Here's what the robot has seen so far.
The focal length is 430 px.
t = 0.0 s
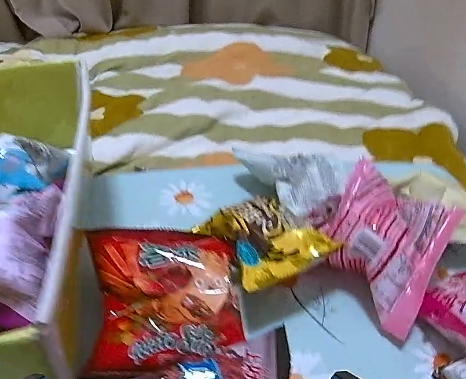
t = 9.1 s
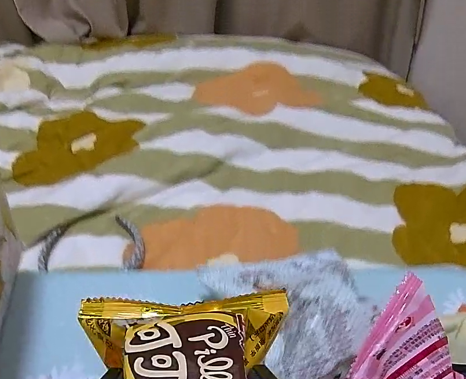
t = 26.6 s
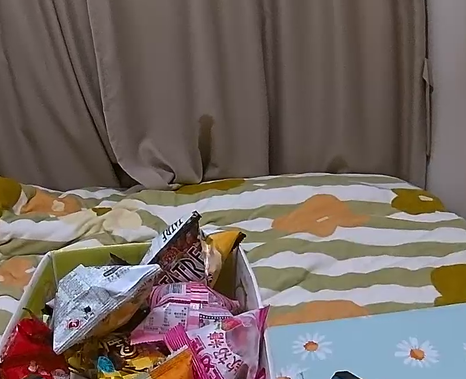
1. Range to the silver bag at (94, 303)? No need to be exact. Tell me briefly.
The depth of the silver bag at (94, 303) is 0.34 m.
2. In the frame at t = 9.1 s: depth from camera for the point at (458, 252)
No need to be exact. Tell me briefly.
The depth of the point at (458, 252) is 0.63 m.
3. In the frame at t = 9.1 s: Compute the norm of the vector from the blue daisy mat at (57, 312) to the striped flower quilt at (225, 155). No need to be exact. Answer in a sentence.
Measured point to point, the blue daisy mat at (57, 312) and the striped flower quilt at (225, 155) are 0.50 m apart.
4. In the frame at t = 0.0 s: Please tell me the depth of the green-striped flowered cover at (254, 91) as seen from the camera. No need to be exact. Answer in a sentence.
The distance from the camera to the green-striped flowered cover at (254, 91) is 0.98 m.
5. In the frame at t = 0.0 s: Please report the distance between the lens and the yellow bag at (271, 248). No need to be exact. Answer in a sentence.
From where the picture was taken, the yellow bag at (271, 248) is about 0.31 m away.
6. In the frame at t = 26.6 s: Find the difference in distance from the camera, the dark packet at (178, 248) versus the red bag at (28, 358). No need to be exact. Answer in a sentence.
With the red bag at (28, 358) set to zero depth, the dark packet at (178, 248) sits at 0.14 m.
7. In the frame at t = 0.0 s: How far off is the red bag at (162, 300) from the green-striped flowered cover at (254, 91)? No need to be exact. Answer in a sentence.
The red bag at (162, 300) lies at a distance from the green-striped flowered cover at (254, 91) of about 0.78 m.
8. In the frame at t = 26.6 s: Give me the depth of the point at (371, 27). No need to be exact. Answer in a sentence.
Measured from the camera, the point at (371, 27) is 1.47 m away.
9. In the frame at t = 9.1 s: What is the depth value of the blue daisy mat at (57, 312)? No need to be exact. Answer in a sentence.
The depth at the blue daisy mat at (57, 312) is 0.28 m.
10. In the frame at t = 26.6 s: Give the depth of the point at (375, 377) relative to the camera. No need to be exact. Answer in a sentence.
The point at (375, 377) appears at a camera distance of 0.46 m.
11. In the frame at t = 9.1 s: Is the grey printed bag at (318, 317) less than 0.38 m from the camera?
yes
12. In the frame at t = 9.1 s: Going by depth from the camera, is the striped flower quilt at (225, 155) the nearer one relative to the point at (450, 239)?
no
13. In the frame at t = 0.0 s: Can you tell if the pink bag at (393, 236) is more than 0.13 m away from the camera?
yes
